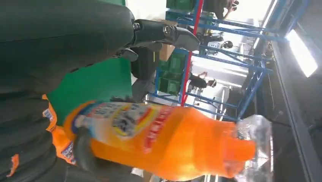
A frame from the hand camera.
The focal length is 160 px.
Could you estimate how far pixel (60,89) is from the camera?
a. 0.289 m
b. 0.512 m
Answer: b
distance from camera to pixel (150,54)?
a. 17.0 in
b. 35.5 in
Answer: b
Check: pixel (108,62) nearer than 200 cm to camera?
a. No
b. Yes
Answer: b
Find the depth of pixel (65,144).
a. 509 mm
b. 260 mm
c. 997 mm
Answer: a
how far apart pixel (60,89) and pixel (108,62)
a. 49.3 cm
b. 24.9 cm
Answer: b
